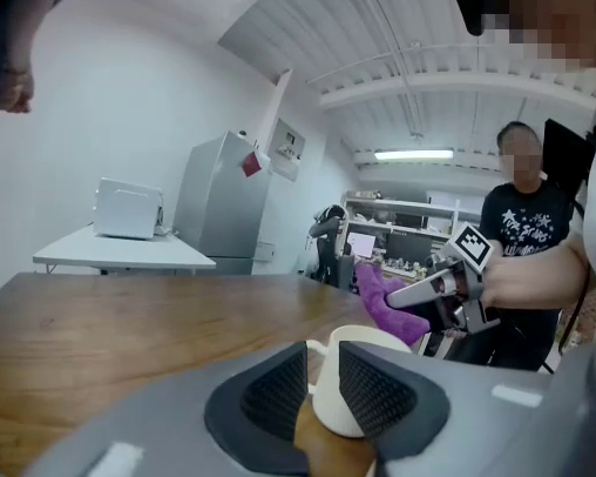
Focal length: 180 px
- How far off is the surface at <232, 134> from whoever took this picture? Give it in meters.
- 1.180 meters.
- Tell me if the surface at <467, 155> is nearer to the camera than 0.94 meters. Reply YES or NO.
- NO.
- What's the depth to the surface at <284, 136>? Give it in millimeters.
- 2055 millimeters.
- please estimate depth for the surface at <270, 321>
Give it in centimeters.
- 36.1 centimeters.
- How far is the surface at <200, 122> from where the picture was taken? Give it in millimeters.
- 1511 millimeters.
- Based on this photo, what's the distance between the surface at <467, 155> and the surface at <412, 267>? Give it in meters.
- 2.548 meters.
